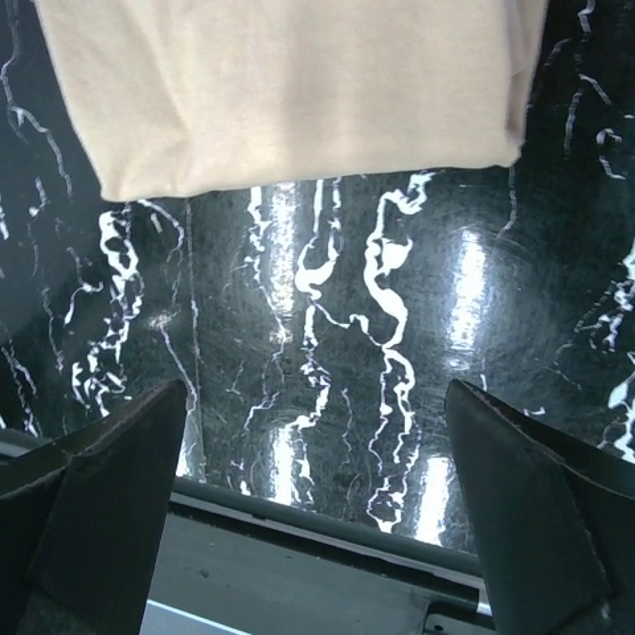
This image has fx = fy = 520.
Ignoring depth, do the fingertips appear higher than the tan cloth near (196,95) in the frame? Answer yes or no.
no
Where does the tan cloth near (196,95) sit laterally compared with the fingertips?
5.4 cm left
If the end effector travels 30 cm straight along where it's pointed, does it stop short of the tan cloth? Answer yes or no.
no
